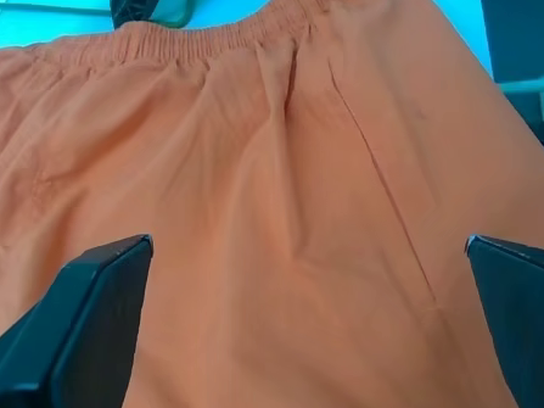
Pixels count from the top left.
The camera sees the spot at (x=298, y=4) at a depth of 278 millimetres.
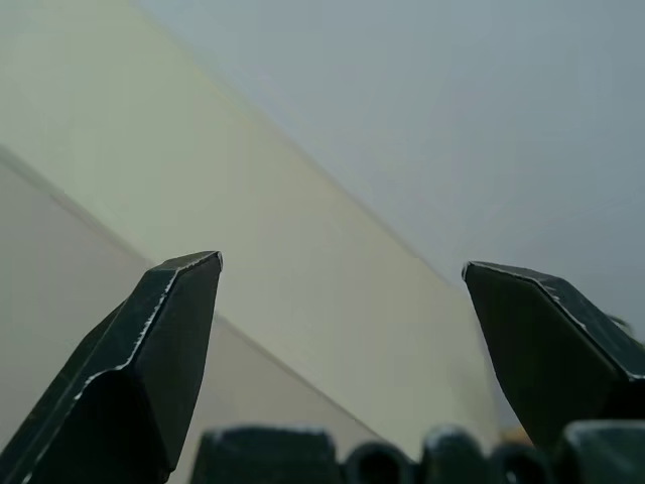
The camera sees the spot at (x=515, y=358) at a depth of 78 millimetres.
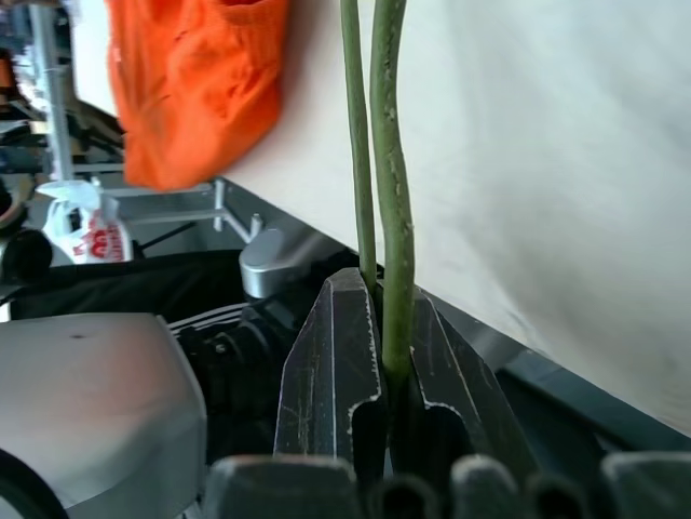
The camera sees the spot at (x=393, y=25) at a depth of 62 millimetres.
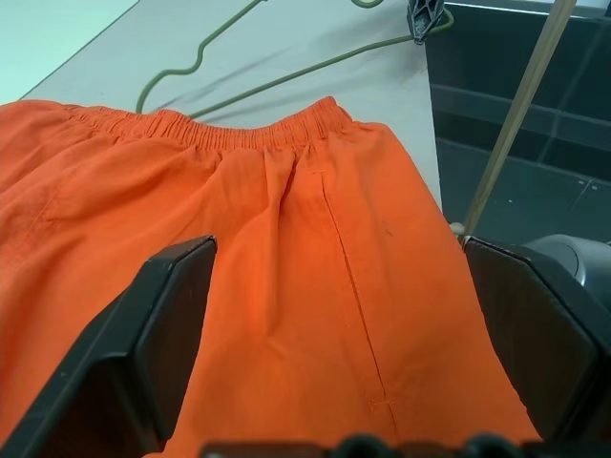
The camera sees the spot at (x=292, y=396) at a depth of 157 millimetres.
